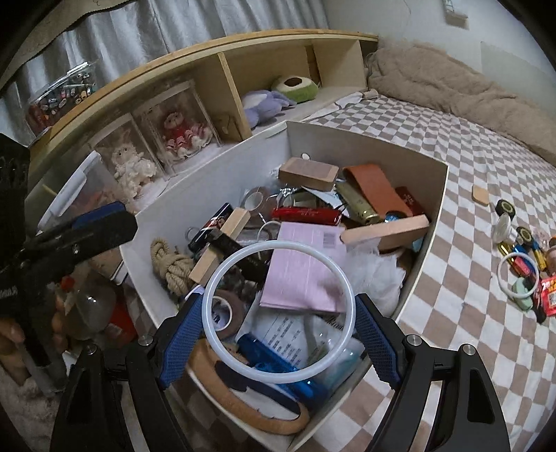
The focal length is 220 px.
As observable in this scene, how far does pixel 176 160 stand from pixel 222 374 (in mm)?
519

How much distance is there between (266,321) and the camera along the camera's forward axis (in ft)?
0.526

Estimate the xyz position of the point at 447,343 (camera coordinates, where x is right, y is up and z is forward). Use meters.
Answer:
(0.183, -0.122, 0.153)

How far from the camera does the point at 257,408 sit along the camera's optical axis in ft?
0.273

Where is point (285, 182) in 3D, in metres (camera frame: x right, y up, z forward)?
(0.010, 0.059, 0.286)

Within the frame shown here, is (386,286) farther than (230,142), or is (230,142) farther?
(230,142)

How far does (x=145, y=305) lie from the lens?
0.126 meters

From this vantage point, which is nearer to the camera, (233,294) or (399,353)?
(399,353)

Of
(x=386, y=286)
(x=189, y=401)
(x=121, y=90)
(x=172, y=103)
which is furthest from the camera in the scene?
(x=172, y=103)

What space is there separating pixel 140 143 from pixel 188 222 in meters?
0.326

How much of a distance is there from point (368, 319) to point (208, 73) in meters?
0.562

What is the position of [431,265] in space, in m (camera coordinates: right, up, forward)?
(0.202, -0.048, 0.229)

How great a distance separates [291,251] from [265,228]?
0.062m

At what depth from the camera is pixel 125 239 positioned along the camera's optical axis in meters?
0.099

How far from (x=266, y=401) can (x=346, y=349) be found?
0.066 metres

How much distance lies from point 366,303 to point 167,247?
229 mm

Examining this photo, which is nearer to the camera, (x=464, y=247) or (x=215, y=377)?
(x=215, y=377)

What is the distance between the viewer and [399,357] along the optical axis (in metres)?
0.058

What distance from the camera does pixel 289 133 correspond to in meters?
0.345

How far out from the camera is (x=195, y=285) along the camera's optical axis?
0.685 ft

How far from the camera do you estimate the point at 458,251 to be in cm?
23.0

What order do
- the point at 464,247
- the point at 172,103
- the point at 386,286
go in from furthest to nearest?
the point at 172,103
the point at 464,247
the point at 386,286

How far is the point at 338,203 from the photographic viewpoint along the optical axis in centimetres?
24.6
